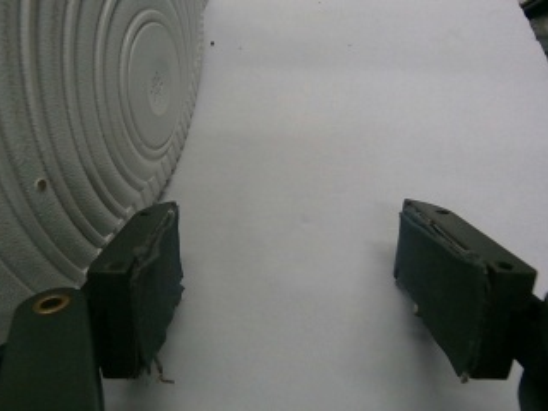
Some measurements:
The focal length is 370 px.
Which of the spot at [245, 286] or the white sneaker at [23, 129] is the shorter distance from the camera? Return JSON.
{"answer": "white sneaker at [23, 129]"}

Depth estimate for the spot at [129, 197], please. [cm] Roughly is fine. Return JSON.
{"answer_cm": 10}

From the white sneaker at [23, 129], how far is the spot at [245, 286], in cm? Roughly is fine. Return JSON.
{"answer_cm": 7}

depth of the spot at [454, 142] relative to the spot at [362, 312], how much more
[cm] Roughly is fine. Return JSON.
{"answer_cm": 3}

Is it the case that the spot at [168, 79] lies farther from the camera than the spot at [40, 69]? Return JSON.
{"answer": true}

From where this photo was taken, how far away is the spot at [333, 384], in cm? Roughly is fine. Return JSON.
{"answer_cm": 9}

